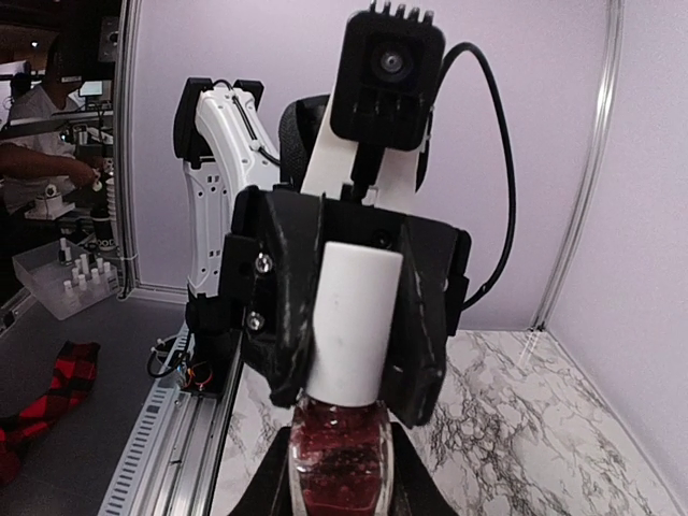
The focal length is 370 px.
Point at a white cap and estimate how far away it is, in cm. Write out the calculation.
Location: (359, 276)
Edges: (337, 404), (364, 247)
Size in pixels = √((364 - 337)² + (404 - 247)²) = 159 px
Actual size ≈ 3.0 cm
Distance from the camera = focal length × actual size / size in pixels = 370 × 3.0 / 159 = 7.0 cm
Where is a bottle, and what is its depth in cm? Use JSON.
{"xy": [340, 440], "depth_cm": 6.5}
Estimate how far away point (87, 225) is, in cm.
100.9
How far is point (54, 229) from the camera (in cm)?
100.5
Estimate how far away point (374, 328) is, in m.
0.07
